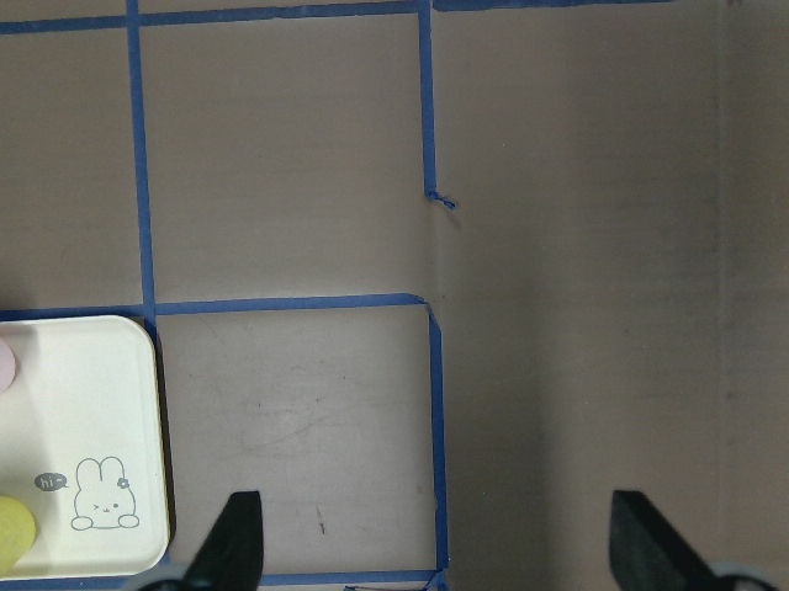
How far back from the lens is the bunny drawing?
Approximately 49.0 cm.

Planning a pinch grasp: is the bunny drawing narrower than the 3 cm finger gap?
No.

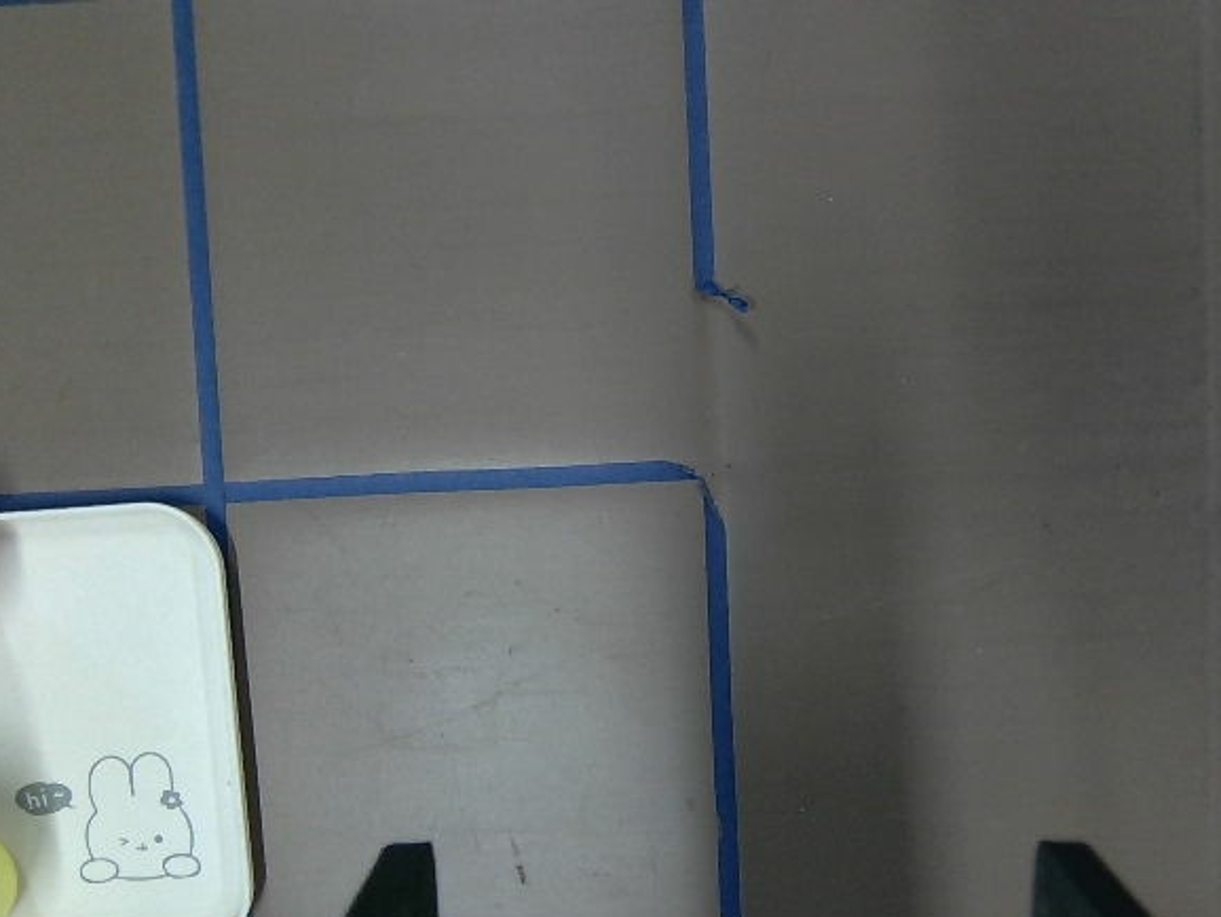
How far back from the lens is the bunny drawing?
Approximately 47.9 cm.

